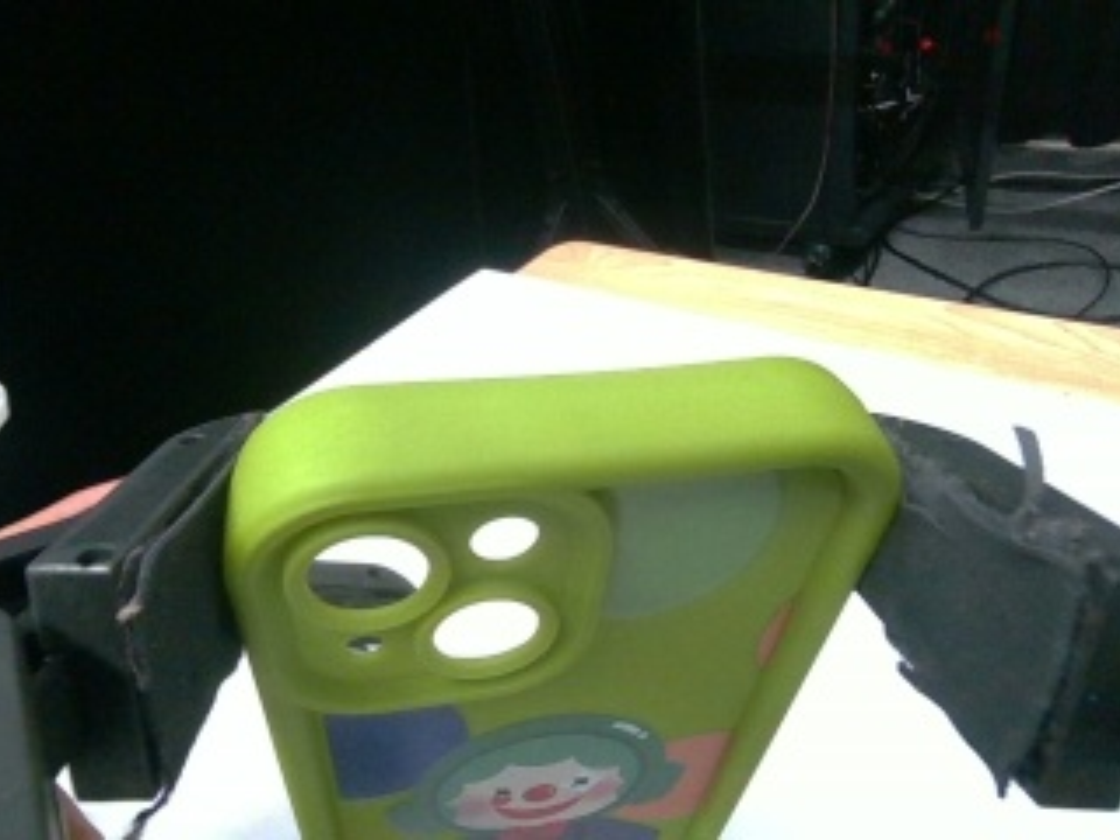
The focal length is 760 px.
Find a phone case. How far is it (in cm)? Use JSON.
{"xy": [547, 558], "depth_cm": 8.0}
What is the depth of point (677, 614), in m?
0.09
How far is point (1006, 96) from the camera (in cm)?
182.5
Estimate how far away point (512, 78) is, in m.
1.43
